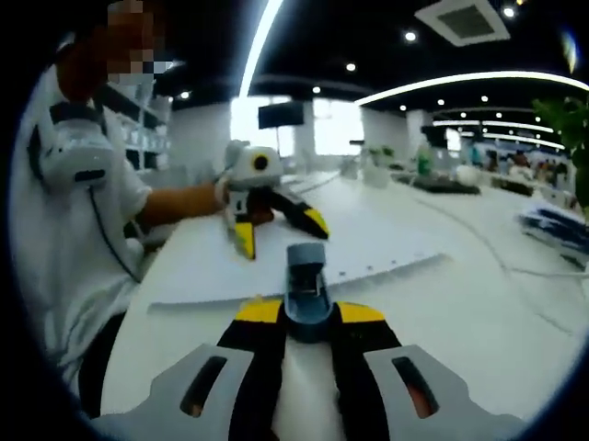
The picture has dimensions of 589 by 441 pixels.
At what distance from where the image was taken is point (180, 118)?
3.68m

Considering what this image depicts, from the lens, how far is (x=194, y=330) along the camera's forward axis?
0.338 ft

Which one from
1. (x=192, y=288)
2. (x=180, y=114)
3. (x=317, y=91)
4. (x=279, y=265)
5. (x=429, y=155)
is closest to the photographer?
(x=192, y=288)

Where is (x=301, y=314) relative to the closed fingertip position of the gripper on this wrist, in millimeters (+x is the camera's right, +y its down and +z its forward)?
(-14, 2, -26)

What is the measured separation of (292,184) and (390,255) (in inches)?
23.56

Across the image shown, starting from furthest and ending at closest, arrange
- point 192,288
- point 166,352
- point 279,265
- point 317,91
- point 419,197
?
1. point 317,91
2. point 419,197
3. point 279,265
4. point 192,288
5. point 166,352

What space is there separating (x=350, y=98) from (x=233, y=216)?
5817 mm

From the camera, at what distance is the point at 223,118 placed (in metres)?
4.04

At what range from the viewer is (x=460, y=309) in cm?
9.9

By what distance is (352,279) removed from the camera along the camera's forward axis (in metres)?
0.16

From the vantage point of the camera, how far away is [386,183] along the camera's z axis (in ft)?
2.03

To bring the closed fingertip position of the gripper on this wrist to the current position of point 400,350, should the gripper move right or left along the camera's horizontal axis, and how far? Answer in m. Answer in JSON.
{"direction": "right", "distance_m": 0.024}

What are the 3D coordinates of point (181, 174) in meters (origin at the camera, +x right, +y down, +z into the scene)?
(-1.216, -0.396, 1.622)

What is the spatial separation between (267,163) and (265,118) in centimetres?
231.4

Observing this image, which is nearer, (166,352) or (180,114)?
(166,352)

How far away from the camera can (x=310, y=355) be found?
0.09 meters

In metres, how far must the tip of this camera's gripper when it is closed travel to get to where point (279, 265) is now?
0.08

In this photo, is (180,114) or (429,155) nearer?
(429,155)

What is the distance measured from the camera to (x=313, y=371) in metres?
0.08

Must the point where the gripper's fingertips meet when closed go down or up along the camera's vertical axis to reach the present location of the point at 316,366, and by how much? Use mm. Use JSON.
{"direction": "down", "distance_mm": 27}

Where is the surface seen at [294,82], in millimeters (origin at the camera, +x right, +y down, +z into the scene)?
(-254, -2969, 3667)

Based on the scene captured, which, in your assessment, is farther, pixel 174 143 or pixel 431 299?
pixel 174 143

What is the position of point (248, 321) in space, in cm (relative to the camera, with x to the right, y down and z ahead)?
(-2.7, 5.0, 7.9)

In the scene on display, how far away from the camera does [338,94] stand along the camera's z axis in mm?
4688

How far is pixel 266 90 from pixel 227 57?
1736 millimetres

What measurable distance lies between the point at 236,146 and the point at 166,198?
0.24m

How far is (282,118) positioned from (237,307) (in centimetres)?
242.7
